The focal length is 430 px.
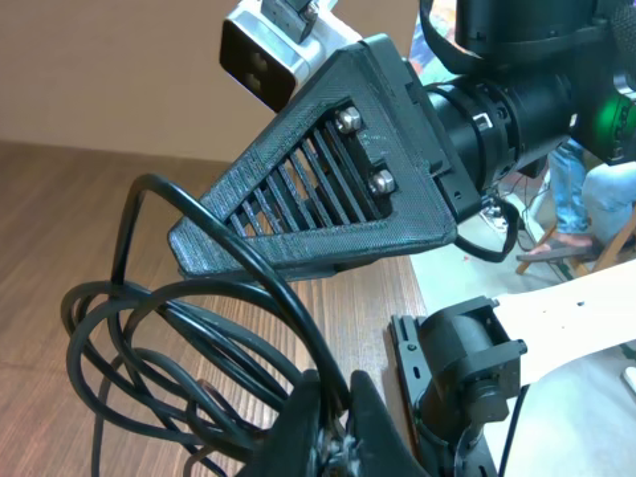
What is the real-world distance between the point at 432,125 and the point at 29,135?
89.6cm

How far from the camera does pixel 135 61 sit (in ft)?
2.42

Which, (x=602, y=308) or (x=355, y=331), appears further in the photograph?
(x=355, y=331)

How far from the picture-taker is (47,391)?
1.439ft

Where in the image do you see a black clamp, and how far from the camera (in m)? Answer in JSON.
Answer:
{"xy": [464, 358], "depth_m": 0.336}

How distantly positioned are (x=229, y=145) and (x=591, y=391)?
5.203 feet

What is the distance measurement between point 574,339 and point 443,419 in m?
0.14

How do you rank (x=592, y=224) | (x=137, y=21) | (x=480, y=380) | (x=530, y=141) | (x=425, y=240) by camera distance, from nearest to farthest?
1. (x=425, y=240)
2. (x=530, y=141)
3. (x=480, y=380)
4. (x=137, y=21)
5. (x=592, y=224)

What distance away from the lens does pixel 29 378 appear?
44.8 cm

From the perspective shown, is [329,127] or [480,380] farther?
[480,380]

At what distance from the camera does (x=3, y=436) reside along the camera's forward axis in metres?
0.40

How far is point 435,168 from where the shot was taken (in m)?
0.14

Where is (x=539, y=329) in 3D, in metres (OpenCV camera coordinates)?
(0.181, 0.074, 0.340)

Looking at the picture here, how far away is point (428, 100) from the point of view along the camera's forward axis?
142mm

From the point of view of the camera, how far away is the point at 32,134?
0.81 metres

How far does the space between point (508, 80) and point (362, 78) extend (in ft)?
0.33

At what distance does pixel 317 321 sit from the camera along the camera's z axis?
55.4 cm

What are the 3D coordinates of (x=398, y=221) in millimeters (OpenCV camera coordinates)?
(24, -5, 129)
